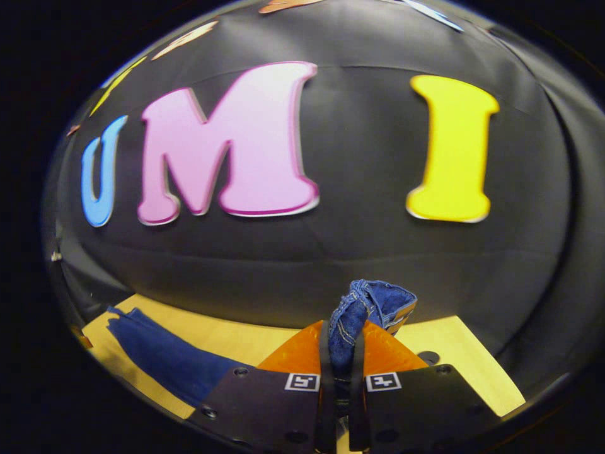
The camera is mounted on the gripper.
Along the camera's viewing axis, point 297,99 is 25 centimeters out.
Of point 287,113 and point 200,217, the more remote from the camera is point 200,217.
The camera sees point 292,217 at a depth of 35 centimeters.
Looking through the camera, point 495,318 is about 36 centimeters away.
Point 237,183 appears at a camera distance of 33 centimeters.
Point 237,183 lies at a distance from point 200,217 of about 13 centimeters.
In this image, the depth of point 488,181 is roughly 25 centimeters.
